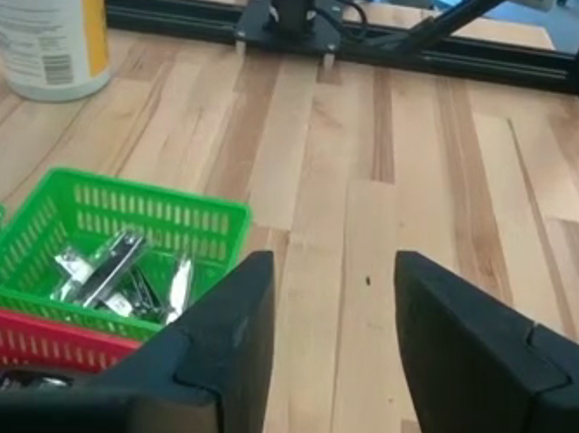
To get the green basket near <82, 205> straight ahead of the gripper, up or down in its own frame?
You'd move down.
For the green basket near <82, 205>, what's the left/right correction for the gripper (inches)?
About 6.6 inches left, I think.
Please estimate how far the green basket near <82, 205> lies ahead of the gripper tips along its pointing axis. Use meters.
0.288 meters along the approach axis.
